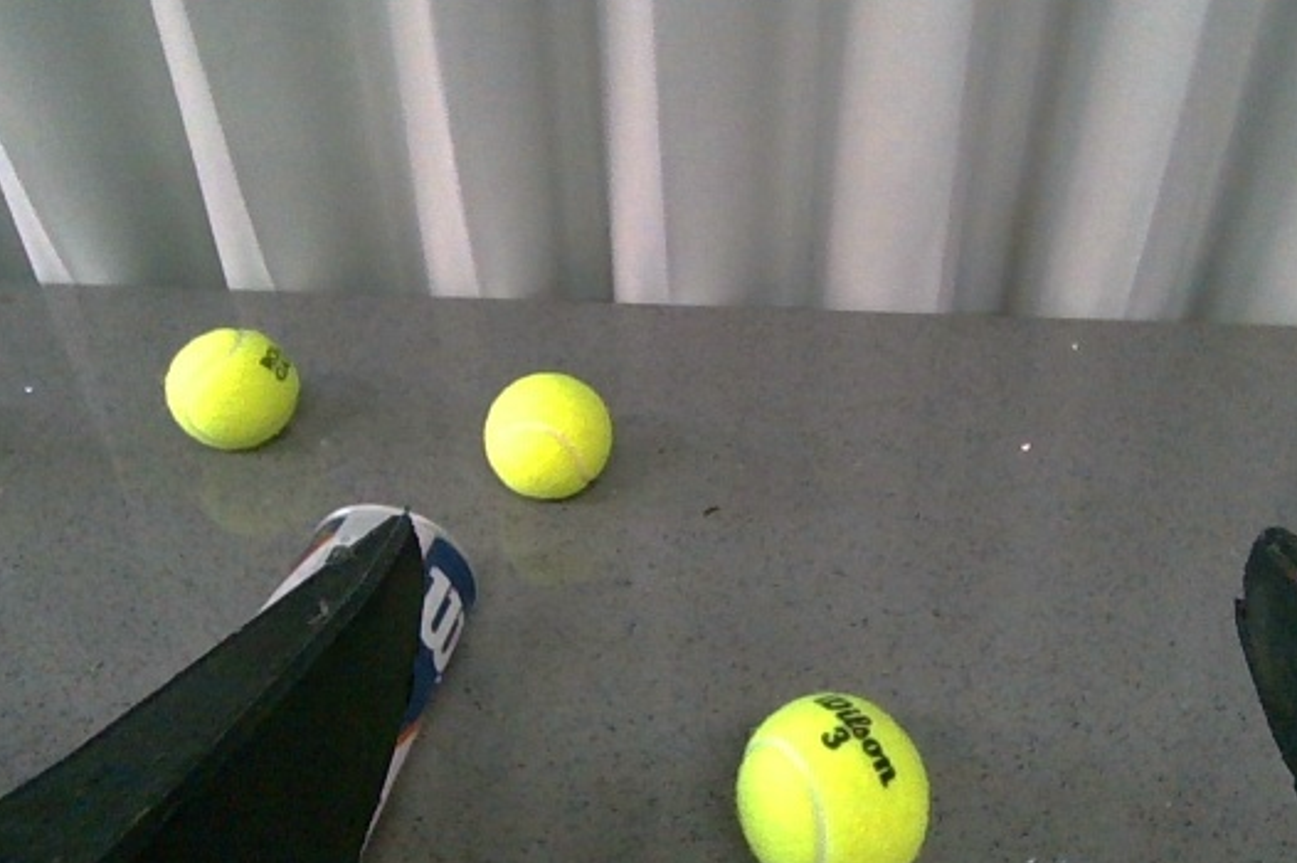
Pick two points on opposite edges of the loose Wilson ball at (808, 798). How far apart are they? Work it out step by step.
True size ≈ 6.8 cm
Edges: (736, 798), (930, 798)
Apparent size = 930 − 736 = 194 px
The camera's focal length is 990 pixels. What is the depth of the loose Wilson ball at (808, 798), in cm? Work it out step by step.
Distance from the camera = focal length × true size ÷ apparent size = 990 × 6.8 ÷ 194 = 34.7 cm
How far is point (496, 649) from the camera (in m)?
0.448
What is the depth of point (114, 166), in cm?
71.6
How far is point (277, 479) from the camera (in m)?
0.549
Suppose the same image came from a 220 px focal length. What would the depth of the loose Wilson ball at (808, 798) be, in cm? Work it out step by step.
Distance from the camera = focal length × true size ÷ apparent size = 220 × 6.8 ÷ 194 = 7.7 cm
